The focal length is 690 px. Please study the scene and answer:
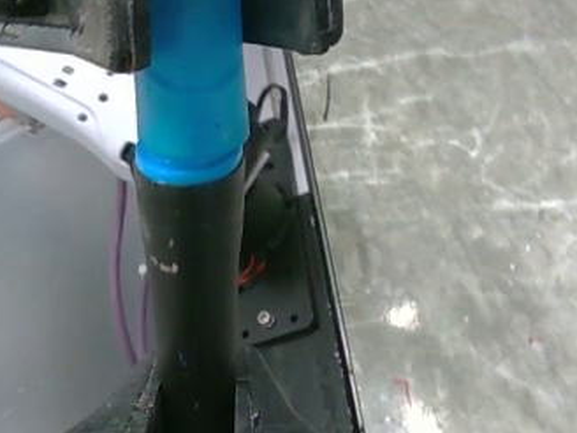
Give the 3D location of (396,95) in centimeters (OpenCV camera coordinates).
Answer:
(8.4, -9.4, 56.7)

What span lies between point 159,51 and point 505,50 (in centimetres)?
50.1

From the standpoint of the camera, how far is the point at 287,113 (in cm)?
60.6

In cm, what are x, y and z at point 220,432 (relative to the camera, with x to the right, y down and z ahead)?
(-1.2, 3.7, 11.5)

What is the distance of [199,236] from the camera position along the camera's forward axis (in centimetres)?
9.2

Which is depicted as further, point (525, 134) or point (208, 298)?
point (525, 134)

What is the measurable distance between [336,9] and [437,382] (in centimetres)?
39.0

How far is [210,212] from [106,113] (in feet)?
1.189

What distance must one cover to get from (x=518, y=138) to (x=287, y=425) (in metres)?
0.441

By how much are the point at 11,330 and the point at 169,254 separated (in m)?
0.610

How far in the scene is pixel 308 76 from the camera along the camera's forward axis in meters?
0.622

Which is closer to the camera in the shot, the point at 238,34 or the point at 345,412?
the point at 238,34

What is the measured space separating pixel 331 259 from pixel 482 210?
11.3 cm

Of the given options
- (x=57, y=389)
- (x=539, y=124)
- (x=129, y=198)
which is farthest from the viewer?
(x=129, y=198)

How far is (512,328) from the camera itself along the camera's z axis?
1.435 feet

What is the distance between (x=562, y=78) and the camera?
1.667 ft

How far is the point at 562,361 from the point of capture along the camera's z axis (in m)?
0.415

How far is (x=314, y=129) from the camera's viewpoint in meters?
0.590

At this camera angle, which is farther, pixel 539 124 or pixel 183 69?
pixel 539 124

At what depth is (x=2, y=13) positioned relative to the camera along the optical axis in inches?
5.15

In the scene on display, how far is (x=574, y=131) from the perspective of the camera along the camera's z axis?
0.485 metres

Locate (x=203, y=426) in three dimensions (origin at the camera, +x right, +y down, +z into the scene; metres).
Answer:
(-0.014, 0.035, 0.113)

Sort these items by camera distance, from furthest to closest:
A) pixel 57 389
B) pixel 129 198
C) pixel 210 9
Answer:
pixel 129 198 > pixel 57 389 > pixel 210 9
